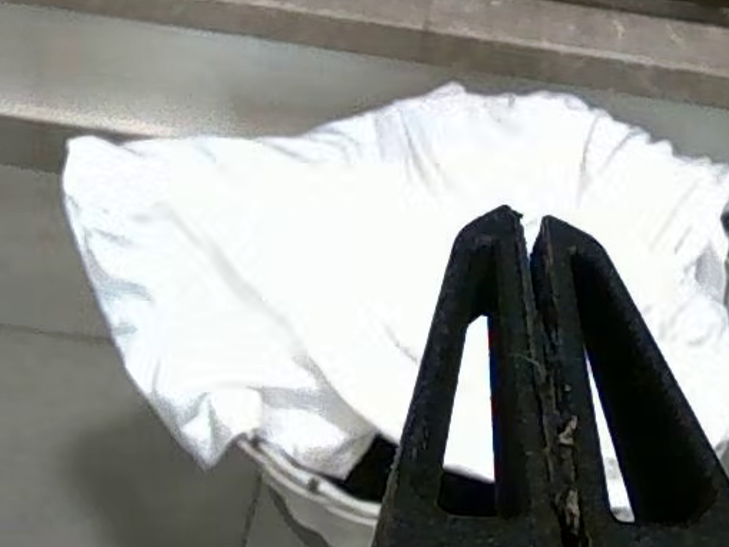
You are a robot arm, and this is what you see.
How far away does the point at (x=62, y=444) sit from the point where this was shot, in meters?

0.898 m

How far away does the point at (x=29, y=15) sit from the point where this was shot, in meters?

1.034 m

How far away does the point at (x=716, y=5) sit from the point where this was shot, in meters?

0.928 m

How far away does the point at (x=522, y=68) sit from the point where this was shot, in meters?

0.930 m

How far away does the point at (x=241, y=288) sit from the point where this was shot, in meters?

0.548 m

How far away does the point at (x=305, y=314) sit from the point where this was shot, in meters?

0.538 m

